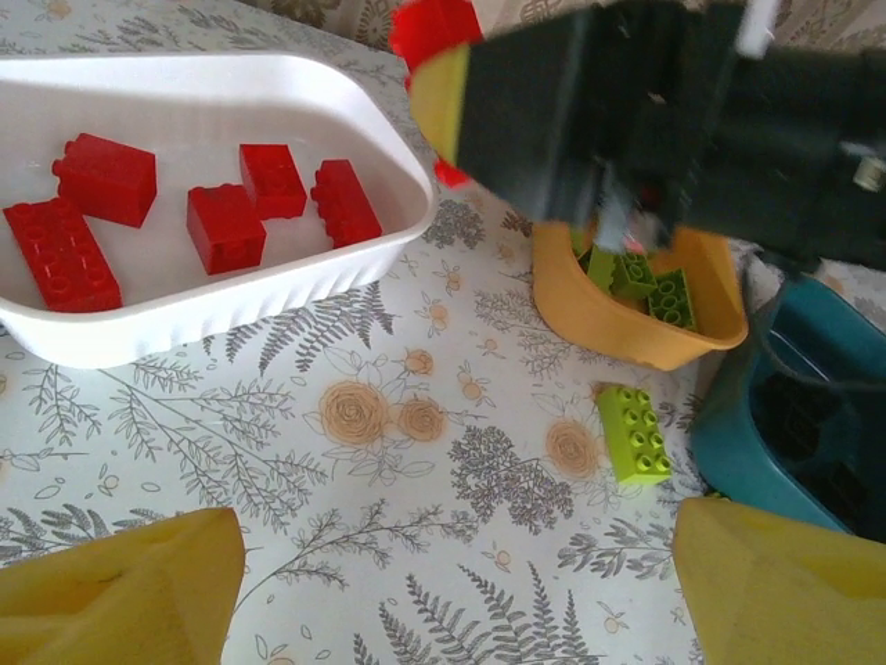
With the gripper at the image centre, which of its sides is more likely to bump the orange tub located at (x=591, y=319), right or left?
=> Right.
To hide the red lego located at (x=75, y=280), which half of the photo should you cover, the left or right?
=> Left.
Could the gripper sweep through the whole left half of the photo and hit the lime green brick located at (x=634, y=442)?
=> No.
Suppose the picture is spun 180°: on which side of the red lego located at (x=75, y=280) does the lime green brick located at (x=634, y=442) land, left or right?
=> Left.
